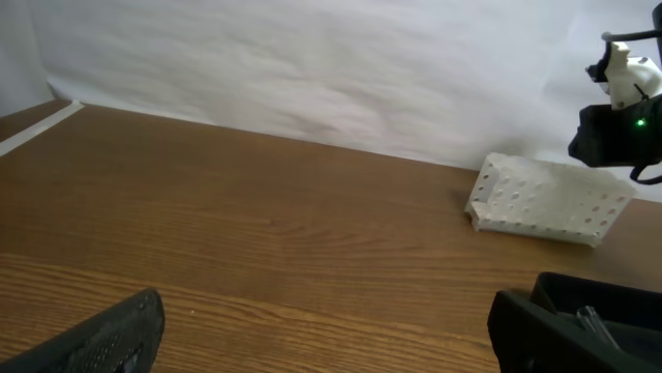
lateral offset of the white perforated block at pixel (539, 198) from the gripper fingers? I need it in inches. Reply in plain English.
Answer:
Lining my fingers up with the white perforated block at pixel (539, 198) takes a sideways move of 10.4 inches to the right.
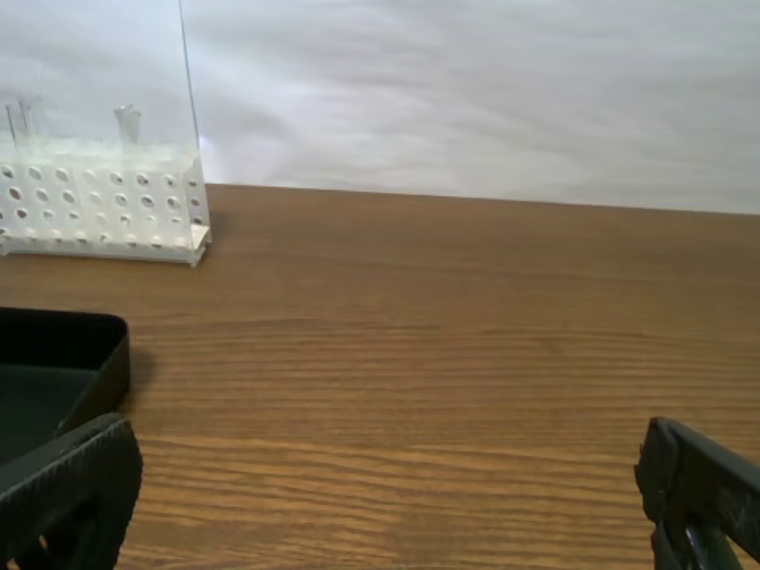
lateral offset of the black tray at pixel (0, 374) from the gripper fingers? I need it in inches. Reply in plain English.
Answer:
Lining my fingers up with the black tray at pixel (0, 374) takes a sideways move of 10.1 inches to the left.
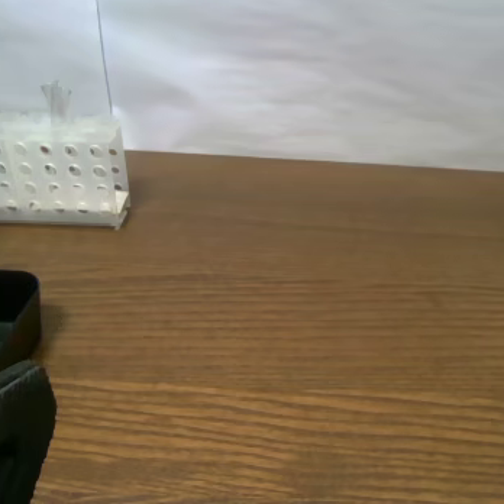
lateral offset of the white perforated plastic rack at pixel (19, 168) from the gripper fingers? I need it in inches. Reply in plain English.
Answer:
Lining my fingers up with the white perforated plastic rack at pixel (19, 168) takes a sideways move of 9.7 inches to the left.
